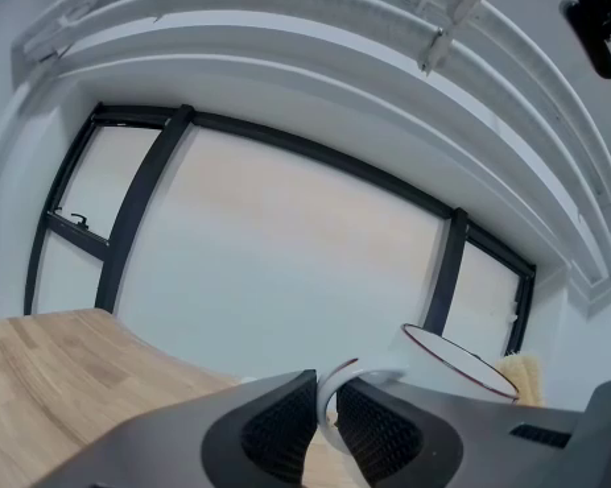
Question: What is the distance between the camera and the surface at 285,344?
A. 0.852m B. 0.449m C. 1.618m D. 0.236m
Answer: A.

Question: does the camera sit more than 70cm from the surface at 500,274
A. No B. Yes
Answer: B.

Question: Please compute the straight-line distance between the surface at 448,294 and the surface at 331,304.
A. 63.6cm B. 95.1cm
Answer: A.

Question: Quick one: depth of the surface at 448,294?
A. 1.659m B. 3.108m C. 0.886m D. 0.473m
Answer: C.

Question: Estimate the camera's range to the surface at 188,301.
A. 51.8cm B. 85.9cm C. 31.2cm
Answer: B.

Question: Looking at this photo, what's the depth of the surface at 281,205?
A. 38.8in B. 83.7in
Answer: A.

